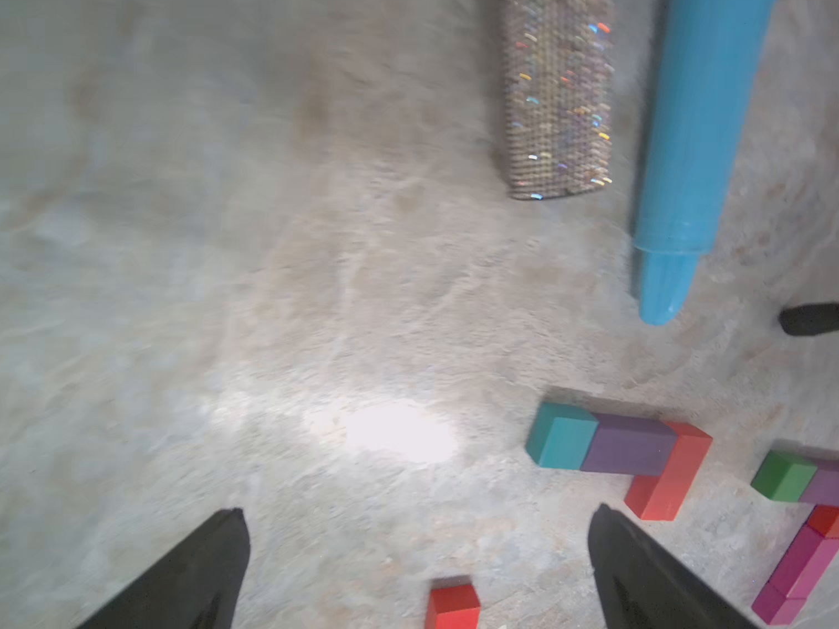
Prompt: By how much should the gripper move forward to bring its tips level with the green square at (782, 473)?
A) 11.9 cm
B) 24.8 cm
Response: A)

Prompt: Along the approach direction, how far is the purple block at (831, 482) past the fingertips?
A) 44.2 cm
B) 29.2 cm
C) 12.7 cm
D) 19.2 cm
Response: C)

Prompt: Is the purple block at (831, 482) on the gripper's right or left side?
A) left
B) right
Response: B)

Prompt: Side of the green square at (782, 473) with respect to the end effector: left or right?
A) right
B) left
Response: A)

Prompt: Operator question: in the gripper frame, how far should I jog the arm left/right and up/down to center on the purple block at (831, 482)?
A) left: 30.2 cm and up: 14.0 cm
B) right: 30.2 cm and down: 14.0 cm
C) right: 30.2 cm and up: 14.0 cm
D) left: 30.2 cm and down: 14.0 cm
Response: B)

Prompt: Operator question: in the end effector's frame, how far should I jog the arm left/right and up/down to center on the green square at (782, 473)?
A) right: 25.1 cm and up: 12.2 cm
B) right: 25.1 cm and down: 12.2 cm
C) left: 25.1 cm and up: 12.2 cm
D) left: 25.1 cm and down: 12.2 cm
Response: B)

